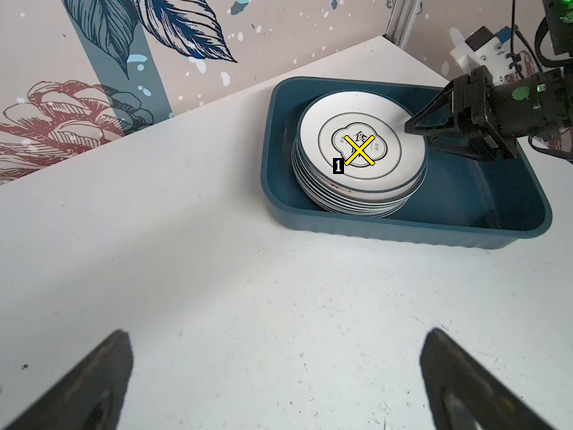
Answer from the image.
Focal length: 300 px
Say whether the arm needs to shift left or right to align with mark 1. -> Right, as far as I can tell.
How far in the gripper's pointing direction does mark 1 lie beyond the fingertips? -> 33.7 cm ahead.
